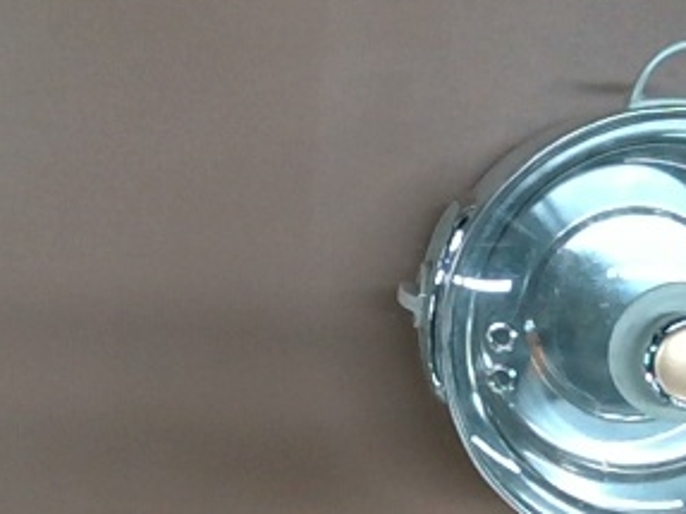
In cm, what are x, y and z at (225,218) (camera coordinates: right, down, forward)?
(-7.7, -2.5, 62.2)

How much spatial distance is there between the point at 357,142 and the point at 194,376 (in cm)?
19.2

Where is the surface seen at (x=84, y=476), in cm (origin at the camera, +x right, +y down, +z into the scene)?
(-17.9, 15.3, 64.6)

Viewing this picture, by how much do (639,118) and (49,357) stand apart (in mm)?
417

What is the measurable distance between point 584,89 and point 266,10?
0.690 feet

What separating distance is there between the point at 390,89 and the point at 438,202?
0.08 meters

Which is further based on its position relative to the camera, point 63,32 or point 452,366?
point 63,32

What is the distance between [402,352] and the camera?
0.61 m

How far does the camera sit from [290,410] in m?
0.63

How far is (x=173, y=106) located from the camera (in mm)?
621

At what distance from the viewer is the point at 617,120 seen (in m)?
0.47

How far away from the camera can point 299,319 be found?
0.62 meters

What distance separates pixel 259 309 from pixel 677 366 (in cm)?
29.4

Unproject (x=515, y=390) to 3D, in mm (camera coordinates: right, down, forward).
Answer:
(97, 76, 513)

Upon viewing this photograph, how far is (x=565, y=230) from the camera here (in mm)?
569

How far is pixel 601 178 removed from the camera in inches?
21.69

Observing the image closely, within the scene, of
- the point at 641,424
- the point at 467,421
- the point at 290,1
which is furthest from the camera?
the point at 290,1

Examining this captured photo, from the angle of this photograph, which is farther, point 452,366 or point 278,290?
point 278,290

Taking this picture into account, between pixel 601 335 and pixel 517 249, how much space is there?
0.241 ft

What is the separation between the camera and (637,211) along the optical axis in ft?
1.84

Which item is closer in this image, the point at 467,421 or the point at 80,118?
the point at 467,421

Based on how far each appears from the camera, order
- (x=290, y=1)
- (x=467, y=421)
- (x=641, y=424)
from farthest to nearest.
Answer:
(x=290, y=1), (x=641, y=424), (x=467, y=421)

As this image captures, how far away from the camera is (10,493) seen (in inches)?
25.71
